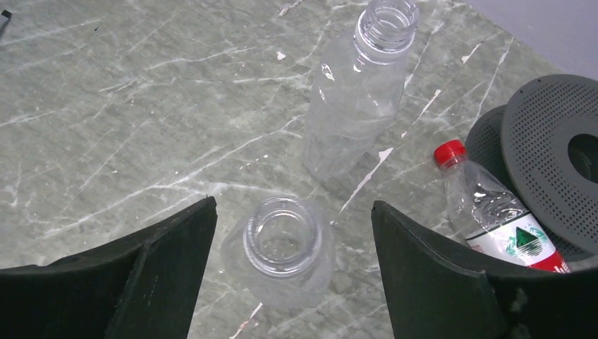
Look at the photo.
> Which is the more distant of pixel (36, 210) and pixel (140, 29)?
pixel (140, 29)
> Distance from pixel (315, 86) to pixel (36, 210)? [cm]
29.8 cm
> Please compare pixel (341, 40) and pixel (487, 155) and say which is nearer to the camera.
pixel (341, 40)
> From the camera's point of view, is pixel (177, 67) or pixel (315, 86) farther away?
pixel (177, 67)
